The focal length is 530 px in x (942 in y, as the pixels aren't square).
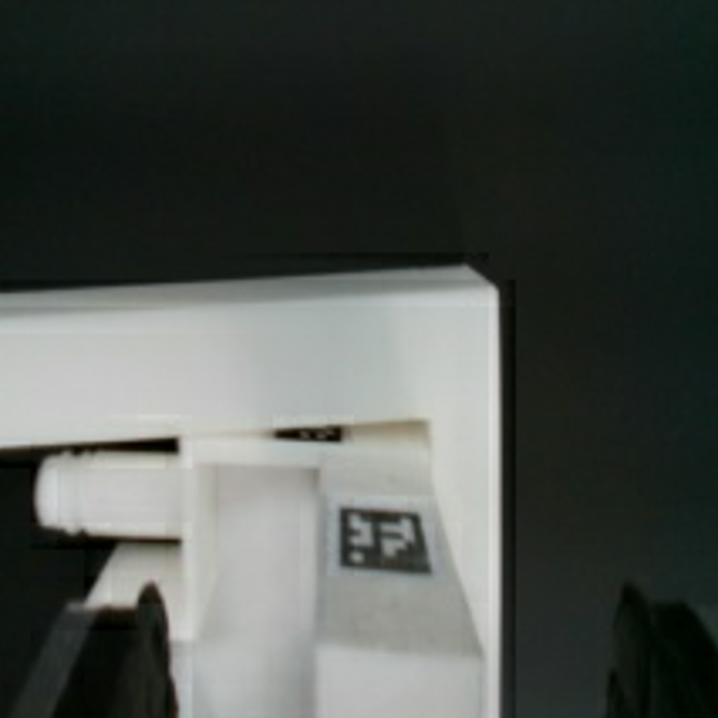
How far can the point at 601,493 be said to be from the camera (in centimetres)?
18.7

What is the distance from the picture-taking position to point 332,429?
15.5 centimetres

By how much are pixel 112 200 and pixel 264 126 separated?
0.164ft

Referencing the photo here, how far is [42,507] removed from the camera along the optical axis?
0.536 feet

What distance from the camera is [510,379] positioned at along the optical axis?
181 millimetres

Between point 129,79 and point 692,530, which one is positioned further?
point 692,530

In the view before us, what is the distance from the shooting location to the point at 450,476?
15.5 centimetres

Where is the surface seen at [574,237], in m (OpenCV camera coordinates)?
(0.071, -0.023, 0.176)

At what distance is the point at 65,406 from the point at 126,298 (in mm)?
23

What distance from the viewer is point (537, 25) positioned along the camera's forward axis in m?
0.167

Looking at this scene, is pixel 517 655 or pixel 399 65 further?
pixel 517 655

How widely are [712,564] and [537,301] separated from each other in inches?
3.37

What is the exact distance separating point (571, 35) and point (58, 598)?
0.201 m

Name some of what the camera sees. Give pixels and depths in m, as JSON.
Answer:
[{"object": "smooth flat slab", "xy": [247, 338], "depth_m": 0.148}, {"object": "round peg", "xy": [96, 497], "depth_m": 0.164}]

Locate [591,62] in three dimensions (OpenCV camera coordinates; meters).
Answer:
(0.074, -0.053, 0.169)

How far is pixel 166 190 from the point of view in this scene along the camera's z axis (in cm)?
17.0

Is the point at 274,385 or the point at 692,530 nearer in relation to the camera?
the point at 274,385

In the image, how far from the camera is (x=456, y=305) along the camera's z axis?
5.83 inches
